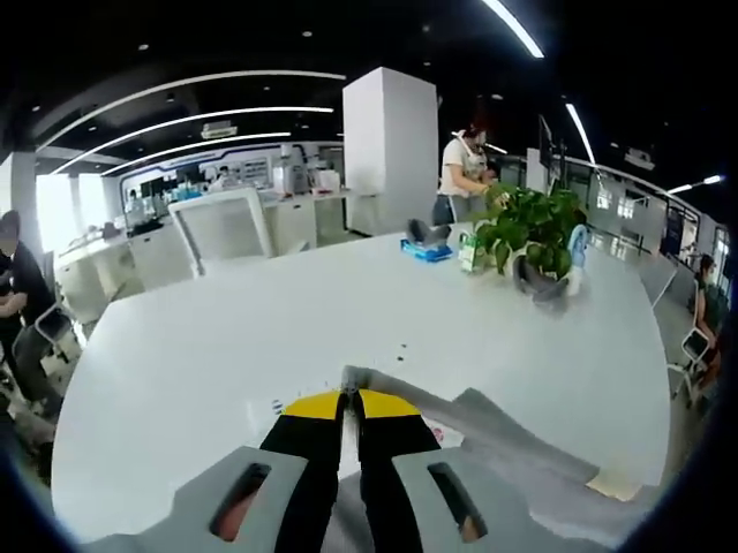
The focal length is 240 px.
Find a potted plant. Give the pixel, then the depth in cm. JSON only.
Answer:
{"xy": [524, 225], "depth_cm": 52.7}

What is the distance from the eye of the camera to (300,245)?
1.162 m

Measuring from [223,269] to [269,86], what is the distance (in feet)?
13.458

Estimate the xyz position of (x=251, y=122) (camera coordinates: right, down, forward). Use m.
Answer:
(-2.731, -4.000, 4.830)

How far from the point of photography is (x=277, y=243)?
2.589 meters

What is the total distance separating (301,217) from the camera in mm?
2513

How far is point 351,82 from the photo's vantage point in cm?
307.9

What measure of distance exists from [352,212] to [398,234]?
2.962 metres

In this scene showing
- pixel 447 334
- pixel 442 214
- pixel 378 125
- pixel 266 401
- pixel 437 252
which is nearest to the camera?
pixel 266 401

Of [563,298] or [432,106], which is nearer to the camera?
[563,298]

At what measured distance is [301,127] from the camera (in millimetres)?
5503

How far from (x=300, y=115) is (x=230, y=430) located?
21.682 ft

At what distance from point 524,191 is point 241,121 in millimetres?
6506

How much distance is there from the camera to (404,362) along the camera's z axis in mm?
367

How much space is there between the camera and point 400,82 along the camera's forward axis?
2.584 metres

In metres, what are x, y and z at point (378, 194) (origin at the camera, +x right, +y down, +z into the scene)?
(0.262, -1.168, 3.179)

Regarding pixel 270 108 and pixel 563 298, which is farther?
pixel 270 108

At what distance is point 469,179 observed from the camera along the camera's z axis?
130.5 centimetres
